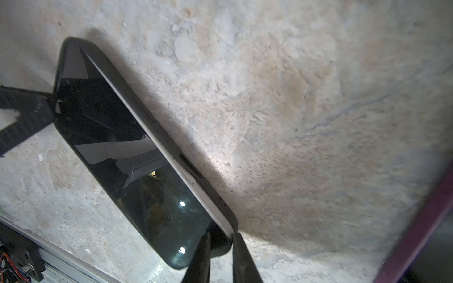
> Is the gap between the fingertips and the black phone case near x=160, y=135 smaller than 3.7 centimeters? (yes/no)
No.
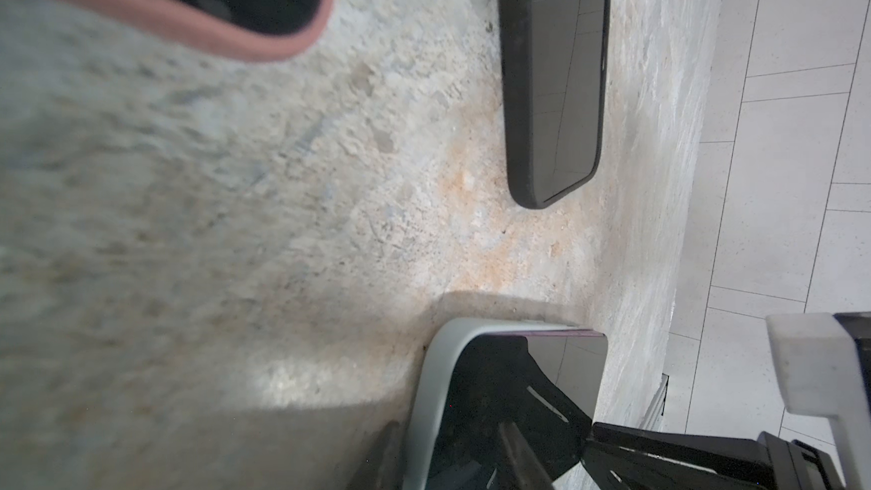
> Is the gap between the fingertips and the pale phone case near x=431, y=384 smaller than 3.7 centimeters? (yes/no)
Yes.
